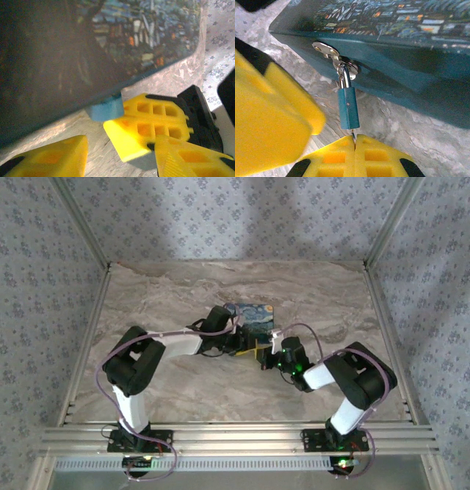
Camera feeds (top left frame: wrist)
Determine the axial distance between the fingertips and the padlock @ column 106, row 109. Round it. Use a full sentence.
Projected onto the approach axis, the distance from the fingertips to the padlock @ column 106, row 109 comes to 0.01 meters.
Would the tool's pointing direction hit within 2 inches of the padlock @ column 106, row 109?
Yes
